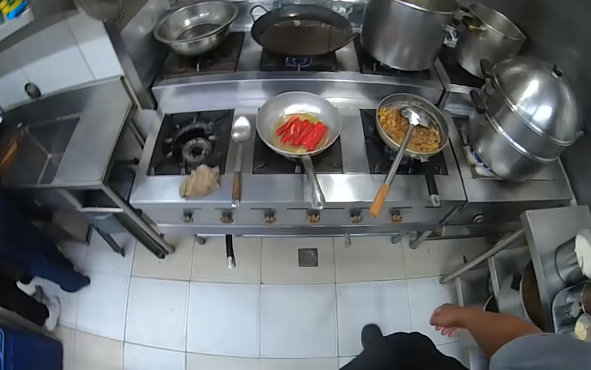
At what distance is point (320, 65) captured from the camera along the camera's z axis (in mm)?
1110

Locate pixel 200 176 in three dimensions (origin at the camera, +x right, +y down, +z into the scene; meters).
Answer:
(-0.294, -0.027, 0.906)

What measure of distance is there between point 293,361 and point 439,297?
32.70 inches

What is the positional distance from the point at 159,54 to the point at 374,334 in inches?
61.43

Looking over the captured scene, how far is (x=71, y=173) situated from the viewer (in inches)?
34.96

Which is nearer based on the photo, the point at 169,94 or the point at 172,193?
the point at 172,193

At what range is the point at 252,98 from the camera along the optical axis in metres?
1.181

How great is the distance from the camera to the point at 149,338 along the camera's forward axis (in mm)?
1278

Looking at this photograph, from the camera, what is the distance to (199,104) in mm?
1169

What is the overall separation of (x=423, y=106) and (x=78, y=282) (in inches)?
78.27

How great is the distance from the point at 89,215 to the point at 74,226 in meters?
0.367

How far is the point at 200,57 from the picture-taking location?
108.6 centimetres

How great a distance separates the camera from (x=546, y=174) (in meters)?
0.837

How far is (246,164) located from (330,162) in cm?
27.7

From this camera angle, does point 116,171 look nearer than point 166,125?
No

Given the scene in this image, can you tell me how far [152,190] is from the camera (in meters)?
0.945

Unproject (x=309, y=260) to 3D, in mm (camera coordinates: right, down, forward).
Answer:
(70, 391, 1537)

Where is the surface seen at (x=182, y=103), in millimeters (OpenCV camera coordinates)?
(-468, -338, 1153)

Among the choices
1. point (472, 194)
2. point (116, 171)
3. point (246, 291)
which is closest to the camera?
point (472, 194)

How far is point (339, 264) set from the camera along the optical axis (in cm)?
151.3

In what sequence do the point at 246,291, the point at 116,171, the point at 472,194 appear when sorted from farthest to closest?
the point at 246,291 > the point at 116,171 > the point at 472,194

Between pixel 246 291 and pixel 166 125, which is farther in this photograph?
pixel 246 291

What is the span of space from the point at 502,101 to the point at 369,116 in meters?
0.502
